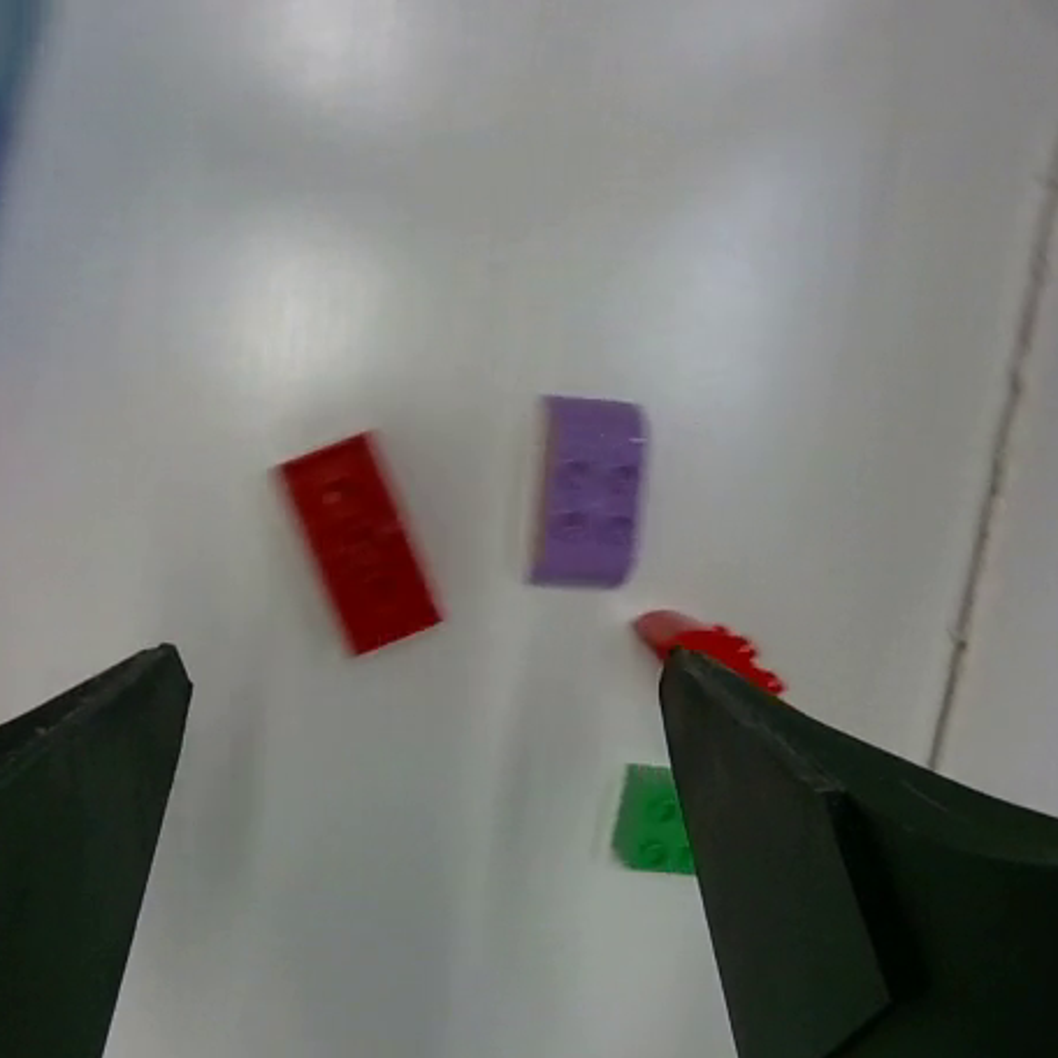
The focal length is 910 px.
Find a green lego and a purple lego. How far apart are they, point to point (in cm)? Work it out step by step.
Green lego: at (650, 841), depth ≈ 31.0 cm
Purple lego: at (595, 435), depth ≈ 28.7 cm
Offset in the image plane ≈ 13.7 cm
Depth offset = 31.0 - 28.7 = 2.3 cm
Total distance = √(offset in the image plane² + depth offset²) = √(13.7² + 2.3²) = 13.9 cm
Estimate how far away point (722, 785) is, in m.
0.119
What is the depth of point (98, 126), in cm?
27.0
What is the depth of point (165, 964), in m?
0.312
